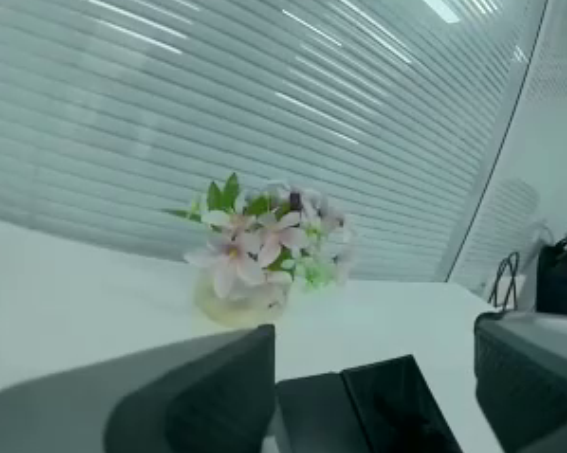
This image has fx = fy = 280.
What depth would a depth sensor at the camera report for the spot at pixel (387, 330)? 428mm
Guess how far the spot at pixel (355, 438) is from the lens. 141mm
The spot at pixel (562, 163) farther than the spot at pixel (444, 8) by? 387mm
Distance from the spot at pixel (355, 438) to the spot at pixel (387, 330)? 317mm
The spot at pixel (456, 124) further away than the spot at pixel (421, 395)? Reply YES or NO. YES
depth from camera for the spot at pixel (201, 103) 391mm
